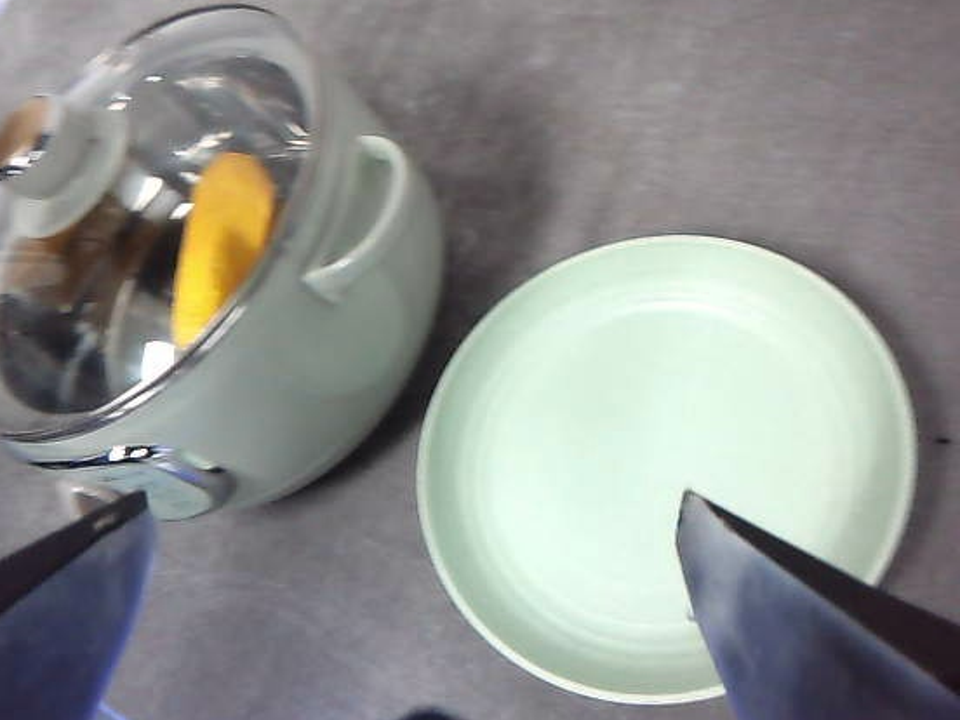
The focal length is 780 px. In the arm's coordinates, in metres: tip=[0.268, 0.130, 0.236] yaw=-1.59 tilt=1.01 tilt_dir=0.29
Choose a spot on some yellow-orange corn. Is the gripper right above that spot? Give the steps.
Yellow-orange corn: at (228, 244)
Spot straight below the gripper: (649, 698)
Offset right in the picture ≈ -0.176 m
Offset up in the picture ≈ 0.228 m
Picture right, in the arm's axes = (cos(yaw), sin(yaw)) = (cos(-1.59), sin(-1.59)) = (-0.019, -1.000)
Picture up, in the arm's axes = (-sin(yaw), cos(yaw)) = (1.000, -0.019)
Move = offset right * picture right + offset up * picture up = -0.176 * (-0.019, -1.000) + 0.228 * (1.000, -0.019) = (0.231, 0.172) m
Target = tip + move = (0.268, 0.130) + (0.231, 0.172) = (0.499, 0.302) m
Distance to move = sqrt(0.231^2 + 0.172^2) = 0.288 m
Lined up (within 0.02 m)? 0.288 >= 0.02, so no
